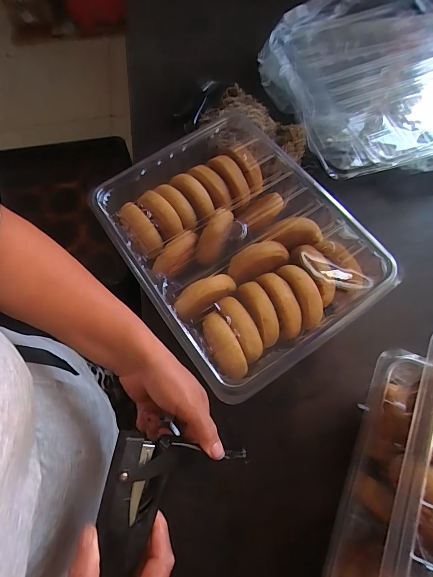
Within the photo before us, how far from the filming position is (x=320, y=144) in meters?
0.648

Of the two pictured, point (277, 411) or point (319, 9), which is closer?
point (277, 411)

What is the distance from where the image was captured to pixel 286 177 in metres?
0.525

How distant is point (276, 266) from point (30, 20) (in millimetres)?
2579

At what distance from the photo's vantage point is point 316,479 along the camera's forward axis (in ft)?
1.535

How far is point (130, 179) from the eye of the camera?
551 millimetres

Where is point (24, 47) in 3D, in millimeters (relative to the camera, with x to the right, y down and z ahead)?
(-1266, -1594, 2158)

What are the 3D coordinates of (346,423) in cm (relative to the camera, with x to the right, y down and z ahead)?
(19.4, 20.2, 49.7)

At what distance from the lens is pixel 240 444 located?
0.494m

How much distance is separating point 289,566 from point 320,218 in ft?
1.569

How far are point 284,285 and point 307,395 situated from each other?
18.0cm

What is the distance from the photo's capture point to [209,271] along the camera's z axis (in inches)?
18.69

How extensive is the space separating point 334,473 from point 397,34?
2.828ft

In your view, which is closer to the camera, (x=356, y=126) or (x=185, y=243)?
(x=185, y=243)

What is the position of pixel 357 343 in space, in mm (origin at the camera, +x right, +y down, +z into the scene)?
(228, 88, 539)

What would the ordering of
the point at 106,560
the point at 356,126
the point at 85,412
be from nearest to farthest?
the point at 106,560
the point at 85,412
the point at 356,126

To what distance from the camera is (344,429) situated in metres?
0.493

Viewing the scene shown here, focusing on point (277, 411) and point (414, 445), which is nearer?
point (414, 445)

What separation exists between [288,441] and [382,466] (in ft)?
0.473

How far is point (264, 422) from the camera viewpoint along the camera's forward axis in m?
0.505

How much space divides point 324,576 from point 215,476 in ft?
0.572

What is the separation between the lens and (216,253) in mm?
499

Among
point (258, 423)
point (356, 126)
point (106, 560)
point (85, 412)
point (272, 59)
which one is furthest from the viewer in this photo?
point (272, 59)
